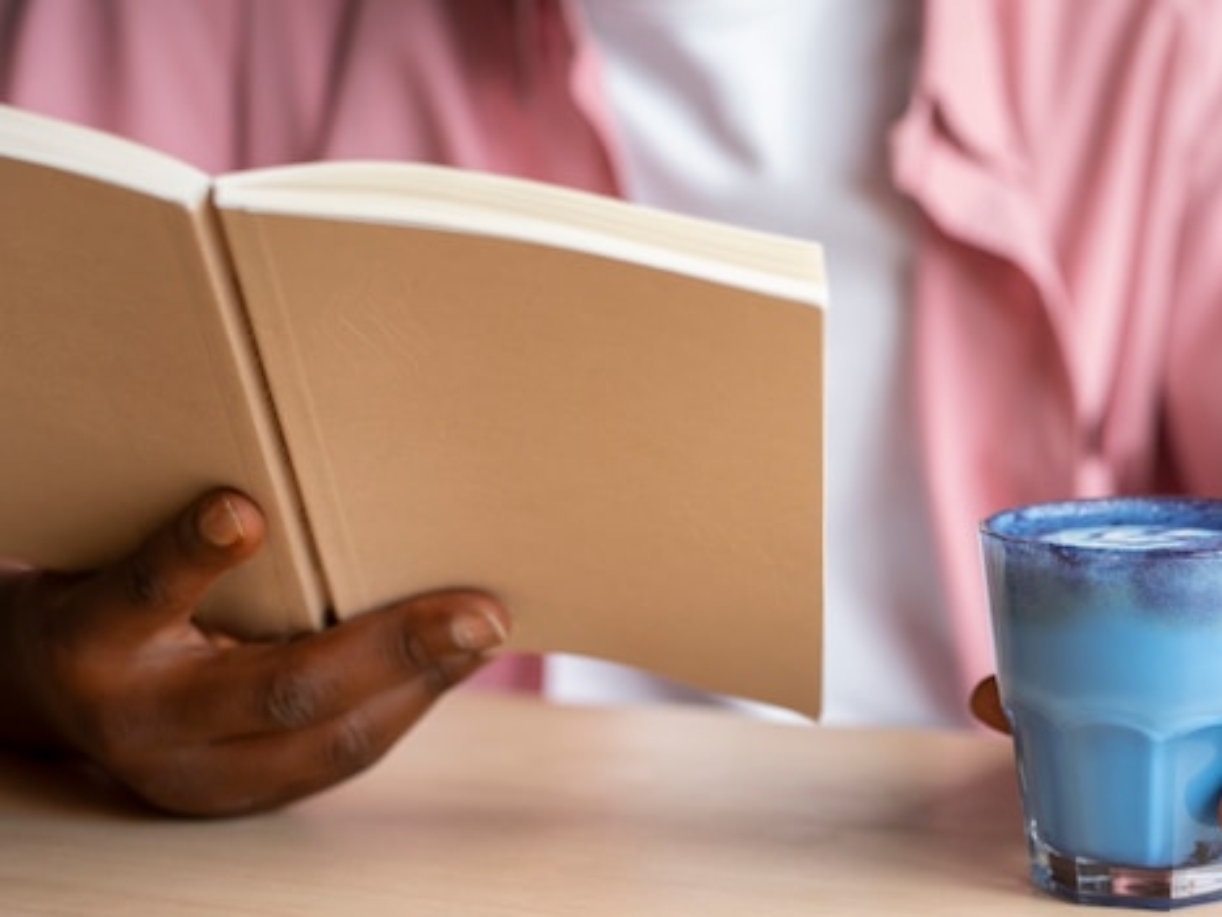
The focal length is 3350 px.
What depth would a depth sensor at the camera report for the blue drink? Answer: 0.790m
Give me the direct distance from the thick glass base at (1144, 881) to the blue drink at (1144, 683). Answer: 0.058m
